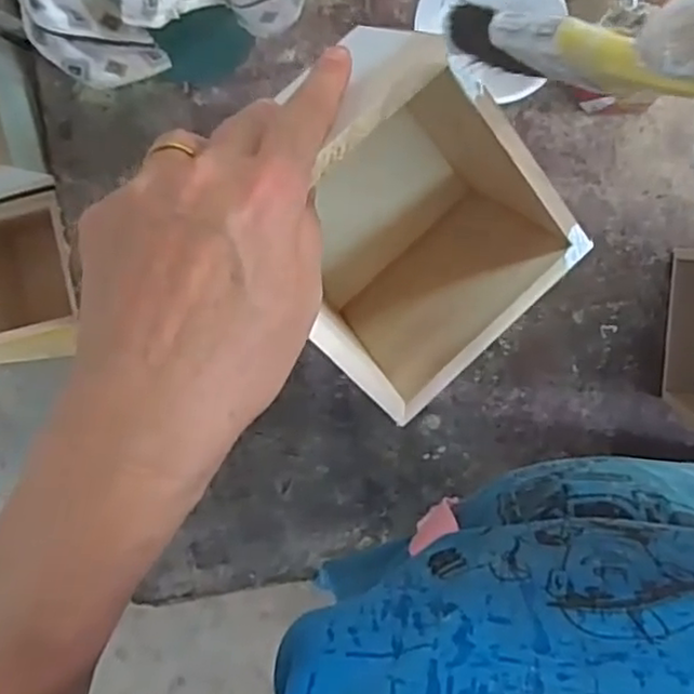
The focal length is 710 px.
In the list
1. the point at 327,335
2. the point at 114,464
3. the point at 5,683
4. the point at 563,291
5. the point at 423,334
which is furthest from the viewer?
the point at 563,291

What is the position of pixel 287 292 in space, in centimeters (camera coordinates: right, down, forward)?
(-2.0, -2.0, 25.0)

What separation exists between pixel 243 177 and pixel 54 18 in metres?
0.218

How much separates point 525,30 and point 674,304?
0.423 m

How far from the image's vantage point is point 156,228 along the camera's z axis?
24.4 centimetres

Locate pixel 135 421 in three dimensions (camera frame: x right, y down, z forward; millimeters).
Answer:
(-63, 21, 232)

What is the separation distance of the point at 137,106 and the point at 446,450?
0.388 m

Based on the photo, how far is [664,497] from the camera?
38.2 centimetres

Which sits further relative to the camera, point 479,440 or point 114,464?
point 479,440

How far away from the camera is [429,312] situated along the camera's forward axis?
1.170 ft

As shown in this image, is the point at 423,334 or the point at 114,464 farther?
the point at 423,334

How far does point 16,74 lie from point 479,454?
0.496m

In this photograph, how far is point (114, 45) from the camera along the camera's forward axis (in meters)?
0.421

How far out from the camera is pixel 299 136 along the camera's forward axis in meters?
0.255

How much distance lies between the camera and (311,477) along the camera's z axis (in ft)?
2.043

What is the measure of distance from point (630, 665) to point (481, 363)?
375mm

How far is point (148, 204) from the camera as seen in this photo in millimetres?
245

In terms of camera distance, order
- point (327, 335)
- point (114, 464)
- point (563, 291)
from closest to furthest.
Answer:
1. point (114, 464)
2. point (327, 335)
3. point (563, 291)

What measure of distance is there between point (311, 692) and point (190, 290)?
138 millimetres

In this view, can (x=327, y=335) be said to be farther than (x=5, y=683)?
Yes

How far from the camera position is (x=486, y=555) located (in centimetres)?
31.5

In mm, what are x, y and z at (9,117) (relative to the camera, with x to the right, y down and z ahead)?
(-265, -185, 579)

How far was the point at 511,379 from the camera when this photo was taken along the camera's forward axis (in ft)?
1.929
